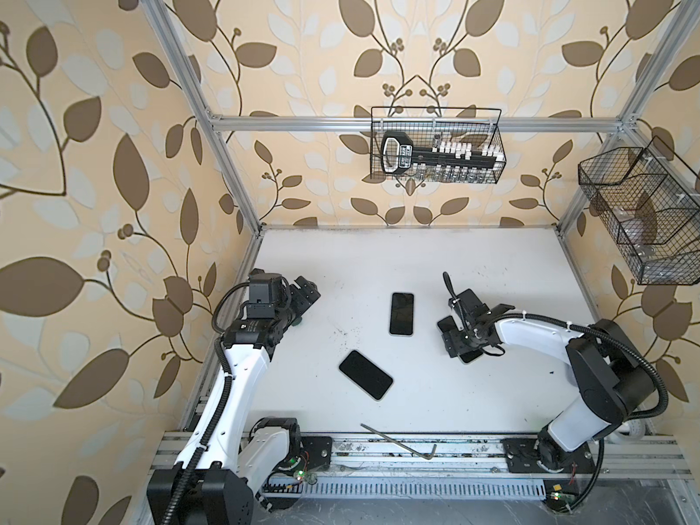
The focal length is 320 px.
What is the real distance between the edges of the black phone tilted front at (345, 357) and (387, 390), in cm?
14.3
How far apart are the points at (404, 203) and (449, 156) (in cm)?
36.4
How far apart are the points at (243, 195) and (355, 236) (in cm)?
41.8
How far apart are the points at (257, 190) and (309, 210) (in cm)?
19.1
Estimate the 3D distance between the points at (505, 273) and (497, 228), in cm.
22.6
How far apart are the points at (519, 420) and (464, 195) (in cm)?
72.1
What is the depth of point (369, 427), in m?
0.791
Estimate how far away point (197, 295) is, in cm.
92.1
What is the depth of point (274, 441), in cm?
59.9
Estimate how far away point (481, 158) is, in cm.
83.9
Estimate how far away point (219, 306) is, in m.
0.706
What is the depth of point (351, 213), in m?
1.217
